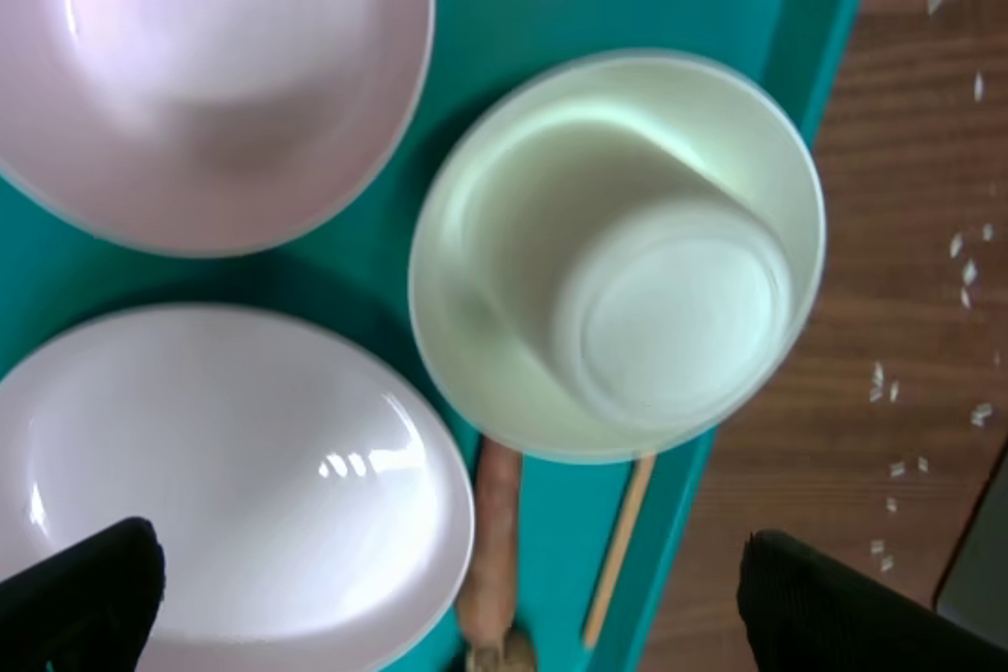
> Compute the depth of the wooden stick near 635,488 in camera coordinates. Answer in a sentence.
It's 10.2 inches away.
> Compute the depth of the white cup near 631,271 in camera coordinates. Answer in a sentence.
It's 5.0 inches away.
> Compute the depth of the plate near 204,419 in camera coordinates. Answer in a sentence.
It's 9.0 inches away.
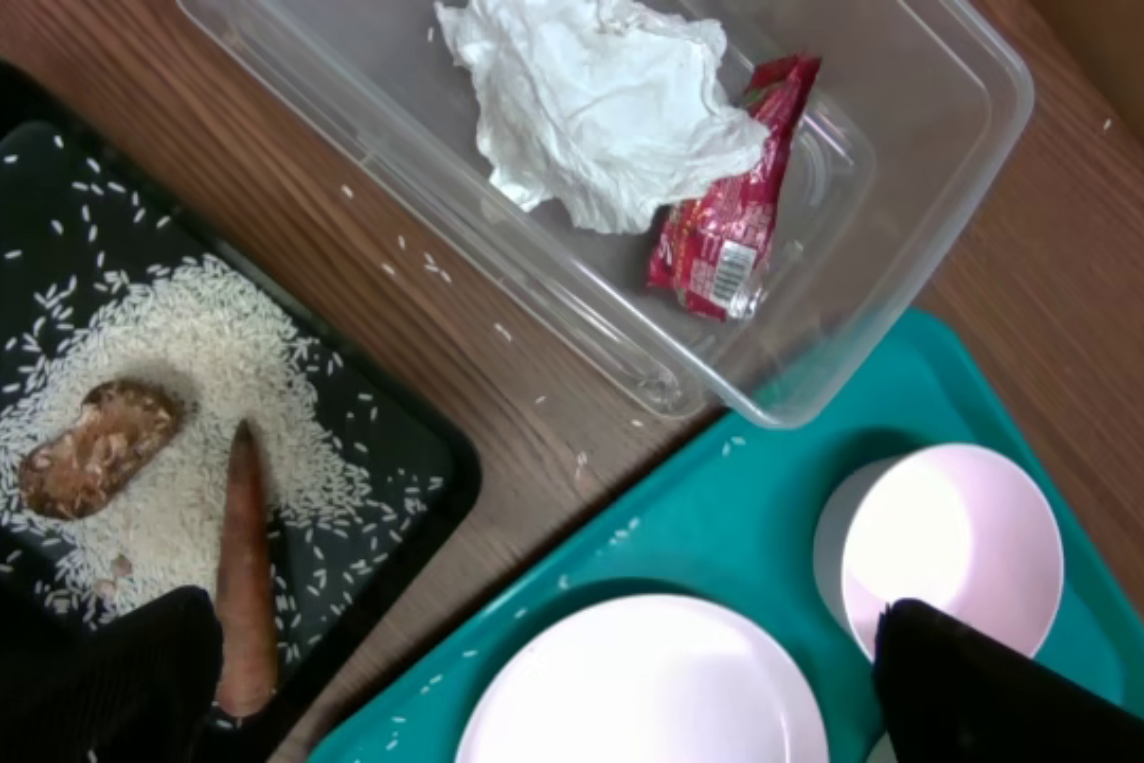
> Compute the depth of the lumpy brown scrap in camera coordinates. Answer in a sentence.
It's 11.0 inches away.
